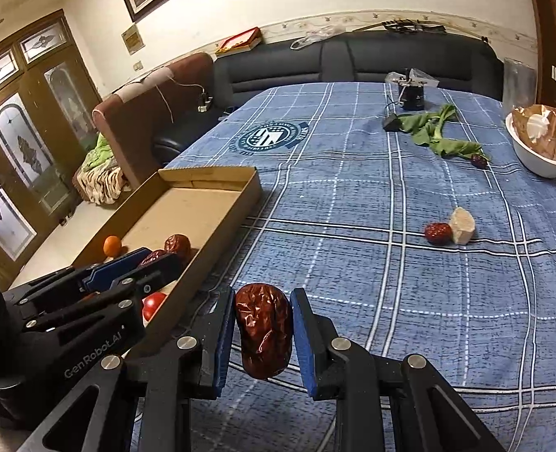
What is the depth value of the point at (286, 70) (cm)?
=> 124.7 cm
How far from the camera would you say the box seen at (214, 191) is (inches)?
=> 14.4 in
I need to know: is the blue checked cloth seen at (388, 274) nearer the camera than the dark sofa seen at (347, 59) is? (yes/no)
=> yes
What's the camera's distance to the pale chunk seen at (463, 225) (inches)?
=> 7.9 in
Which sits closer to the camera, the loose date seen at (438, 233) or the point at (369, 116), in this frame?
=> the loose date seen at (438, 233)
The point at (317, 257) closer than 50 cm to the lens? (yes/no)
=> yes
